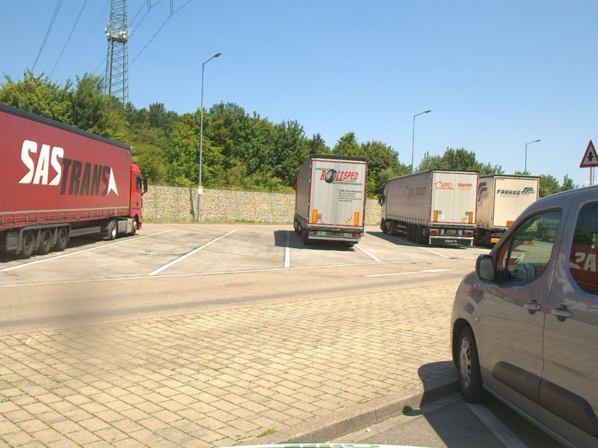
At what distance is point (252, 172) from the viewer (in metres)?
57.5

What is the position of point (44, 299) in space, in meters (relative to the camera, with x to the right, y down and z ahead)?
(-4.45, 1.27, 10.57)

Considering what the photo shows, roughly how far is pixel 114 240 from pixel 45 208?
7377 mm

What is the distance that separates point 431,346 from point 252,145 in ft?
169

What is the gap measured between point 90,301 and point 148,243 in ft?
49.1

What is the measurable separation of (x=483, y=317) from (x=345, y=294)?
585 cm

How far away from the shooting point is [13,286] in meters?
12.8

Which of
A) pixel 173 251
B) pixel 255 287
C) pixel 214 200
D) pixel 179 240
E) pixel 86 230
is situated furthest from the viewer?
pixel 214 200

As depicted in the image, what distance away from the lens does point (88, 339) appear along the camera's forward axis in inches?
264

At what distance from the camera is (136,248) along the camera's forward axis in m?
22.8

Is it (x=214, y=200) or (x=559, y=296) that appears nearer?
(x=559, y=296)

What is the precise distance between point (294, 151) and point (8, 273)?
1883 inches

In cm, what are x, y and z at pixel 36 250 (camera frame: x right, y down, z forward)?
(-791, 76, 1820)

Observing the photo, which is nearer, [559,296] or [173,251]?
[559,296]

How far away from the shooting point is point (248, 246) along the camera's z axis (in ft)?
86.1

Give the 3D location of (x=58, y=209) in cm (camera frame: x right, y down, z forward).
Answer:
(-777, -46, 1952)

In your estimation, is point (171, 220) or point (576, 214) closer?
point (576, 214)

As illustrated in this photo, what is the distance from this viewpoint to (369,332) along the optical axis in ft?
24.9

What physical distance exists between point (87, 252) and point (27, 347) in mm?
14688

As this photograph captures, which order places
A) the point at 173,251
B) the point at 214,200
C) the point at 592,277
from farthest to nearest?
1. the point at 214,200
2. the point at 173,251
3. the point at 592,277

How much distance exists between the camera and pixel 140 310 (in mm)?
9434

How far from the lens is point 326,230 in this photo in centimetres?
2913

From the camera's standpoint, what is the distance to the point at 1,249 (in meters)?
16.3
